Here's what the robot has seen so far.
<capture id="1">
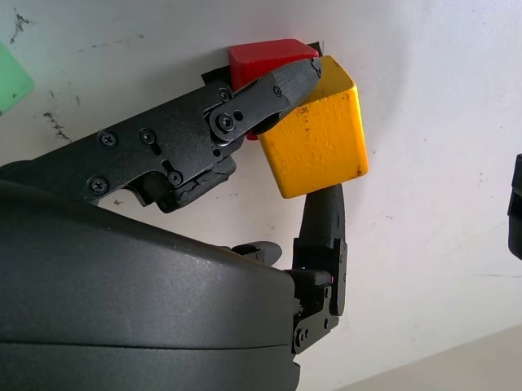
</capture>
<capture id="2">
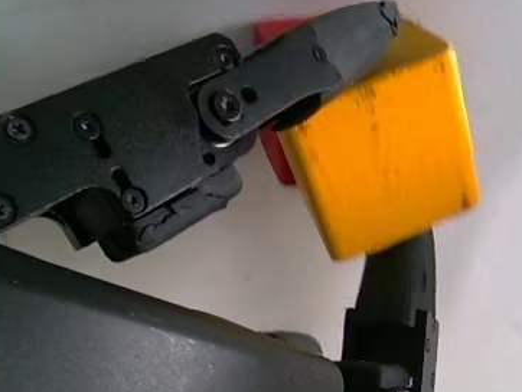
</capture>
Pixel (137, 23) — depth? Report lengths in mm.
About 214 millimeters.
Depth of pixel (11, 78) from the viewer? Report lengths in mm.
The camera is 216 millimeters from pixel (11, 78).
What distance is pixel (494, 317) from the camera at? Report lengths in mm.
321 millimeters.
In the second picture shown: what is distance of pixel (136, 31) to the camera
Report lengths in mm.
Estimated at 215 millimeters.
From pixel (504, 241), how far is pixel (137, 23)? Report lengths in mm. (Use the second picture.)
approx 210 millimeters
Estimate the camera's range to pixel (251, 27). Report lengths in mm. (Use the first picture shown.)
That's 209 millimeters.
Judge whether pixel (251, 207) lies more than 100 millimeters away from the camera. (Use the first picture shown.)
Yes
